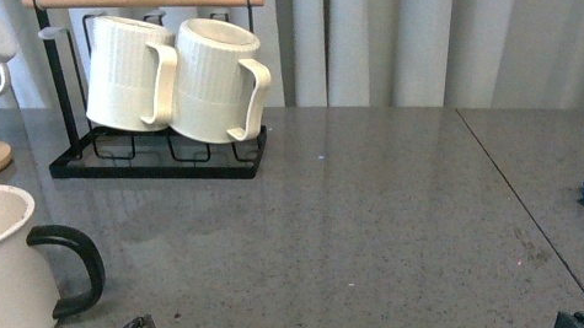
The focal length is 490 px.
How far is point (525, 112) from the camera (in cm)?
70.2
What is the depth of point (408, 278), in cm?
37.2
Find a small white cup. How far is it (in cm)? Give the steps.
Location: (134, 59)
Edges: (128, 129), (136, 21)
Size in pixels = √((136 − 128)² + (129 − 21)²) = 108 px
Real size ≈ 10.1 cm
Distance = focal length × real size / size in pixels = 490 × 10.1 / 108 = 45.8 cm
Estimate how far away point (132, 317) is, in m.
0.338
